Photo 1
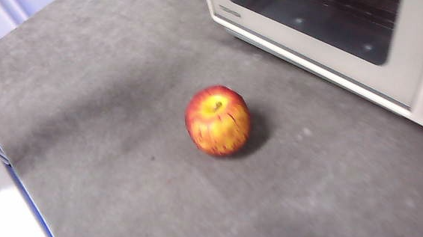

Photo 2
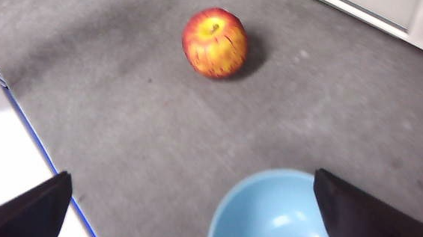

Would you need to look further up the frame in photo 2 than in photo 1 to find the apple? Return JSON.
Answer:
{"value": "yes"}
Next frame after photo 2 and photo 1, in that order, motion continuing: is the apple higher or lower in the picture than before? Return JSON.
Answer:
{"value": "lower"}
